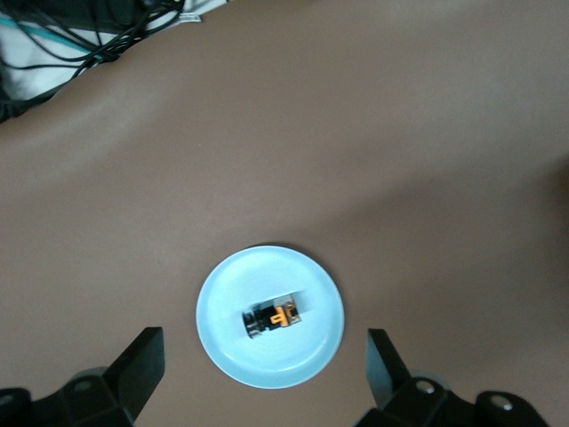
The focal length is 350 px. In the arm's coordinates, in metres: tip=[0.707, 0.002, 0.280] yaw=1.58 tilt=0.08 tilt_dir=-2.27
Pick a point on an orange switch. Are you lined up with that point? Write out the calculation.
Orange switch: pixel (272, 318)
Where the gripper would land: (292, 259)
Error right in the picture ≈ -0.025 m
Error up in the picture ≈ -0.068 m
Picture right, in the arm's axes = (cos(yaw), sin(yaw)) = (cos(1.58), sin(1.58)) = (-0.009, 1.000)
Picture up, in the arm's axes = (-sin(yaw), cos(yaw)) = (-1.000, -0.009)
Move = error right × picture right + error up × picture up = -0.025 × (-0.009, 1.000) + (-0.068) × (-1.000, -0.009) = (0.068, -0.024) m
Goal = tip + move = (0.707, 0.002) + (0.068, -0.024) = (0.775, -0.022) m
Distance to move = √(0.068² + (-0.024)²) = 0.072 m
Lined up (within 0.02 m)? 0.072 ≥ 0.02, so no
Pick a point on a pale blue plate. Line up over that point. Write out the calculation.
Pale blue plate: pixel (222, 347)
Where the gripper would land: (292, 259)
Error right in the picture ≈ -0.094 m
Error up in the picture ≈ -0.116 m
Picture right, in the arm's axes = (cos(yaw), sin(yaw)) = (cos(1.58), sin(1.58)) = (-0.009, 1.000)
Picture up, in the arm's axes = (-sin(yaw), cos(yaw)) = (-1.000, -0.009)
Move = error right × picture right + error up × picture up = -0.094 × (-0.009, 1.000) + (-0.116) × (-1.000, -0.009) = (0.117, -0.093) m
Goal = tip + move = (0.707, 0.002) + (0.117, -0.093) = (0.824, -0.091) m
Distance to move = √(0.117² + (-0.093)²) = 0.149 m
Already lined up (within 0.02 m)? 0.149 ≥ 0.02, so no
